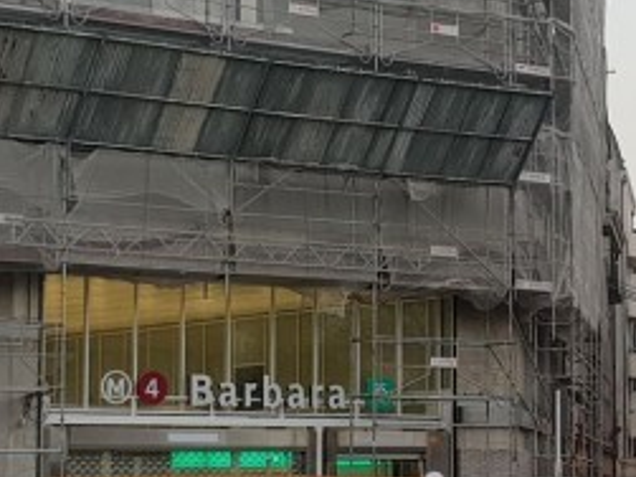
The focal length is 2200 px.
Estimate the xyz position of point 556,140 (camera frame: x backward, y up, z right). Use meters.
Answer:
(-39.77, 1.77, 4.31)

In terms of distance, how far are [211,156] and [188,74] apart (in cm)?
162

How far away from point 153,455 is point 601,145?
28035 mm

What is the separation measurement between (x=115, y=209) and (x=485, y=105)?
6690mm

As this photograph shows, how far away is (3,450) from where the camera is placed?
33.5m

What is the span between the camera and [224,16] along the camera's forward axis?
35944mm

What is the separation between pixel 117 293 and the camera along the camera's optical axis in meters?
36.0

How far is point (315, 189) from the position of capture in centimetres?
3737

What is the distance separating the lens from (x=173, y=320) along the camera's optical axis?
3647cm

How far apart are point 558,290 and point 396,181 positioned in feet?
12.6

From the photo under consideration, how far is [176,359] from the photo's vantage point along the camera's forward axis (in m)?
36.4

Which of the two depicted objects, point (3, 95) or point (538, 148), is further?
point (538, 148)

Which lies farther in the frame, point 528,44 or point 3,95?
point 528,44

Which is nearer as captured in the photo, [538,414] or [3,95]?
[3,95]

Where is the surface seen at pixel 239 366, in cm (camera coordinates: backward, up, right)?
(-3687, -214, -131)

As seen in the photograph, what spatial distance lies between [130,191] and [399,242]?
5.02m

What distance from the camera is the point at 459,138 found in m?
37.6

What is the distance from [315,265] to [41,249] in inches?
195

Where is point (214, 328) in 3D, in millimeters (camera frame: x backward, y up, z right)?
(-36795, -1502, -1733)

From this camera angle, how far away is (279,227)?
36.8 meters

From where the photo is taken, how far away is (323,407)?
1469 inches
